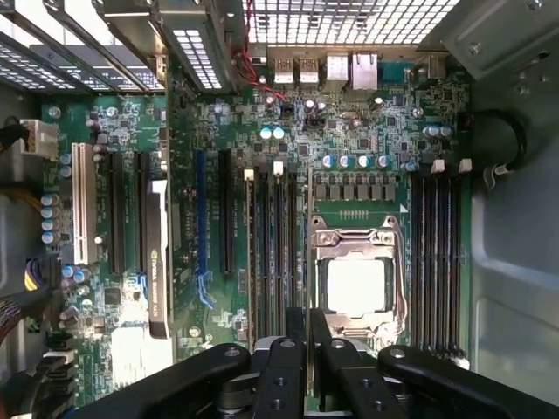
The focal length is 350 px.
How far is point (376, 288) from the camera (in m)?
0.256
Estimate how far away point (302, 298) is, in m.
0.259
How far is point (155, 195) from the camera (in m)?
0.188
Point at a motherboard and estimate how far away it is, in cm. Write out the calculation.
Pixel: (208, 214)
Edge pixels: (44, 242), (469, 197)
Span in pixels = sqrt((469 - 44)^2 + (242 - 197)^2) = 427 px
True span ≈ 31.7 cm
Distance = focal length * true span / span in pixels = 350 * 31.7 / 427 = 26.0 cm
